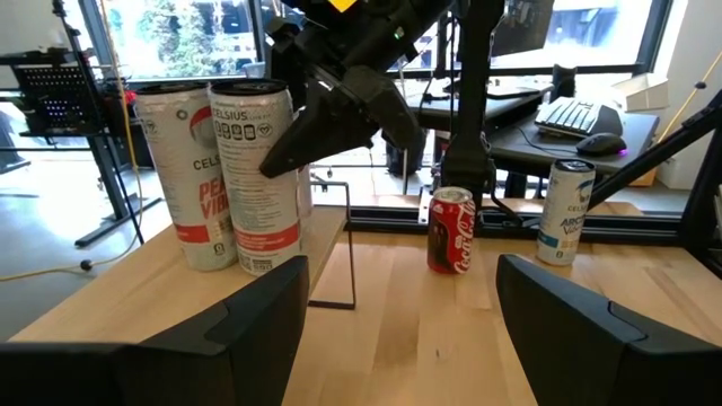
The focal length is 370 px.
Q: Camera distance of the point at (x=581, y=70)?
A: 118.0 inches
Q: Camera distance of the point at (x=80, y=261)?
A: 88.2 inches
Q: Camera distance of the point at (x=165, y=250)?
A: 14.2 inches
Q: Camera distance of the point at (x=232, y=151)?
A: 10.3 inches
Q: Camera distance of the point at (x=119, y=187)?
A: 100.8 inches
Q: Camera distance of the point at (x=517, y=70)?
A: 117.8 inches
